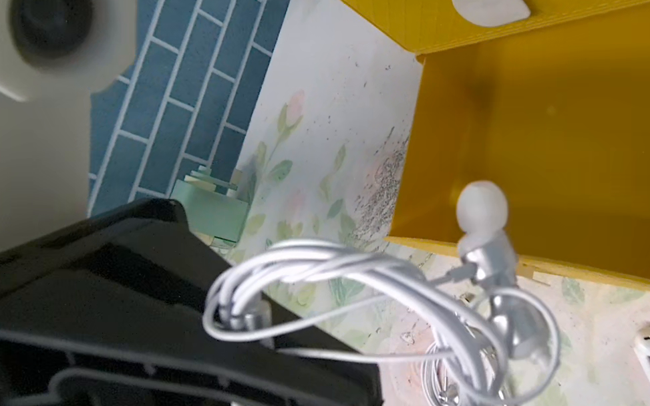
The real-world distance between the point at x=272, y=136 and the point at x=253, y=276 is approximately 54.0 cm.
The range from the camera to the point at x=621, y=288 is 23.3 cm.
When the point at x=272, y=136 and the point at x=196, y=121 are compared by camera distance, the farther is the point at x=196, y=121.
